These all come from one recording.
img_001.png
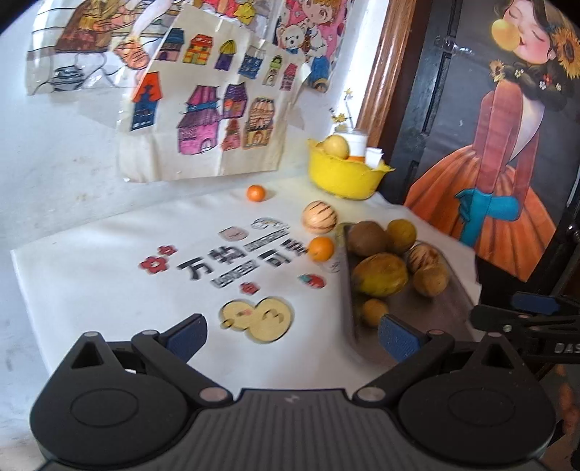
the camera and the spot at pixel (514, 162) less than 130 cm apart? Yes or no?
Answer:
Yes
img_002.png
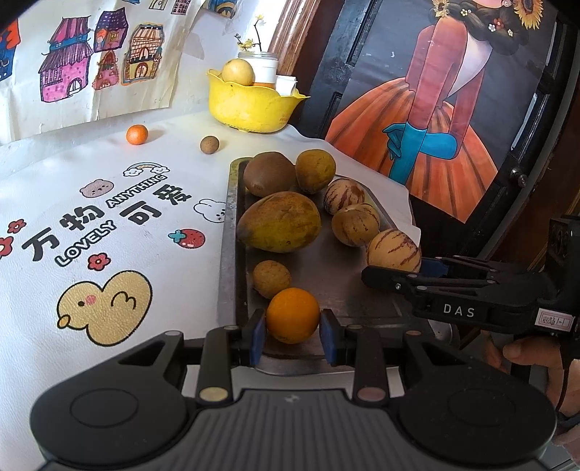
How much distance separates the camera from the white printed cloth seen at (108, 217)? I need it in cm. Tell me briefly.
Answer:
19.5 cm or so.
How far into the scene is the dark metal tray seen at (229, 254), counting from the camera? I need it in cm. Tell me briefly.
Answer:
That's 19.6 cm.
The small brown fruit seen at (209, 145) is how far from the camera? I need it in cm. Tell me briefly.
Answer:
The small brown fruit seen at (209, 145) sits about 34.7 cm away.
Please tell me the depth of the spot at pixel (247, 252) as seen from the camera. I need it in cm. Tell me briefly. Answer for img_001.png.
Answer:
Looks like 32.8 cm.
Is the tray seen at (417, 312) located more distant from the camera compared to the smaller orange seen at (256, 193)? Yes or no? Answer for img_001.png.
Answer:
No
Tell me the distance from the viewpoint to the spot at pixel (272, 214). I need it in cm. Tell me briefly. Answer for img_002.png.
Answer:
Around 20.2 cm.
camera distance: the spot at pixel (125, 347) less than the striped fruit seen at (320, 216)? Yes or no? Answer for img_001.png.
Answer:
Yes
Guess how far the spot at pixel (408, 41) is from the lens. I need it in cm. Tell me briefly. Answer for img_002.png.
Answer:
I'd estimate 55.7 cm.
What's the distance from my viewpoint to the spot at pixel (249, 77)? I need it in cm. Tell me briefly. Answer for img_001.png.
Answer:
I'd estimate 38.5 cm.
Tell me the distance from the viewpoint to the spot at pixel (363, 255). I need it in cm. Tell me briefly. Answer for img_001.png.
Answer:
Around 37.9 cm.
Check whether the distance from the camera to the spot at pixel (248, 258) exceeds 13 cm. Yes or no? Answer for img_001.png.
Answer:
Yes
